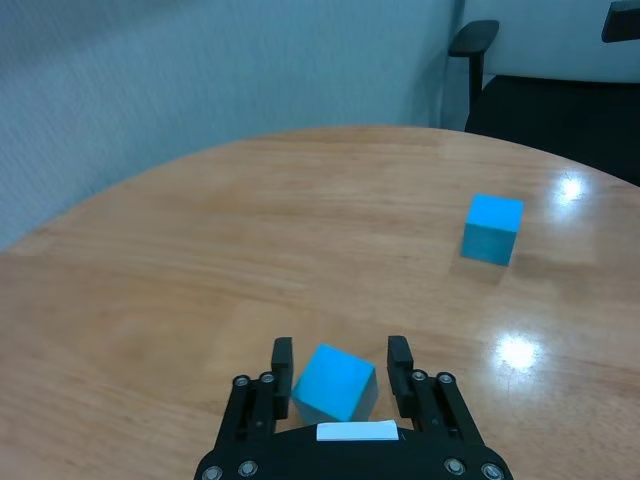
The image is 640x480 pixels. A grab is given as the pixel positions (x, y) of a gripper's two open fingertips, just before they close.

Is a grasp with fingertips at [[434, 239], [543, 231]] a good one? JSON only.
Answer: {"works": true}

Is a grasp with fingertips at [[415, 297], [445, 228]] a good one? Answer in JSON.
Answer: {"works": false, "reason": "slips"}

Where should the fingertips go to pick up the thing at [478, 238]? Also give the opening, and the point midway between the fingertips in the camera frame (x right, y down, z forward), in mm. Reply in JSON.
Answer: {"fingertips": [[449, 229], [533, 247]], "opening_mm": 52, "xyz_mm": [115, -4, 258]}

